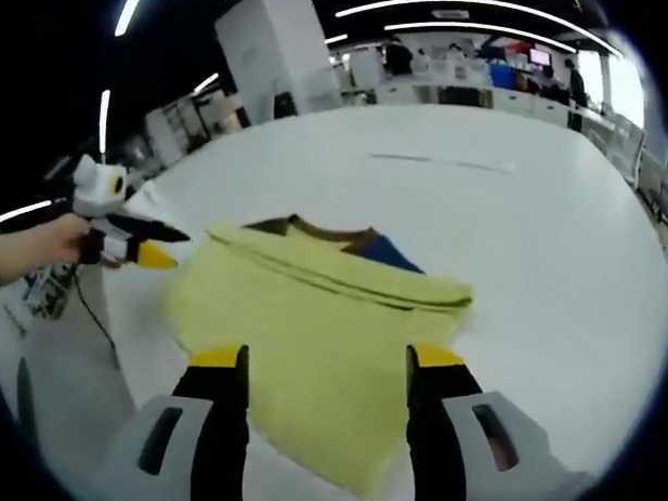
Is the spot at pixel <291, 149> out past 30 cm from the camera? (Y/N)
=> Y
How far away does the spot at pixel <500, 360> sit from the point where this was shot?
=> The z-distance from the camera to the spot at pixel <500, 360> is 12.7 cm.
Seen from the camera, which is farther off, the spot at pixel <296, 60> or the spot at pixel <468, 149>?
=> Between the spot at pixel <296, 60> and the spot at pixel <468, 149>, the greater distance from the camera belongs to the spot at pixel <296, 60>.
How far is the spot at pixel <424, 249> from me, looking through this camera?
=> The camera is separated from the spot at pixel <424, 249> by 23.0 cm.
